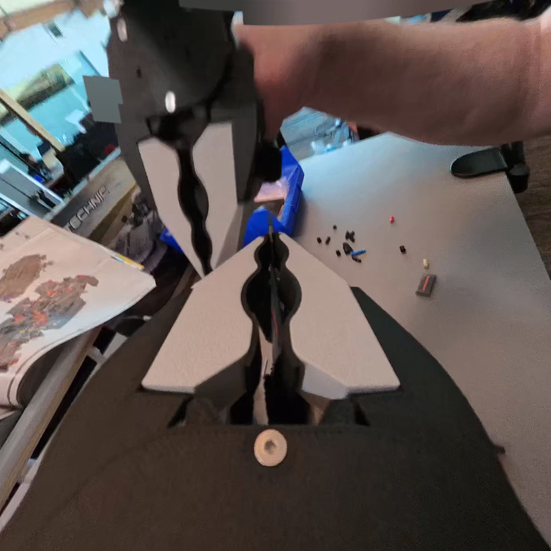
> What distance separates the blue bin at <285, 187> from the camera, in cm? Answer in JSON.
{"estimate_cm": 57}
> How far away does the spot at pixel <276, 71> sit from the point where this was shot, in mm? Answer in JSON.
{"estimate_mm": 156}
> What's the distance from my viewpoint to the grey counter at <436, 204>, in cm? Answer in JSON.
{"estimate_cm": 42}
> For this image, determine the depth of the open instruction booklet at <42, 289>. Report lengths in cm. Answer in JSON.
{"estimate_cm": 36}
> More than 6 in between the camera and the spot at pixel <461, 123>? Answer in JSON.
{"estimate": true}
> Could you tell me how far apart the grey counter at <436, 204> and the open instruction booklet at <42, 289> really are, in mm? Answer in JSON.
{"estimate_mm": 599}
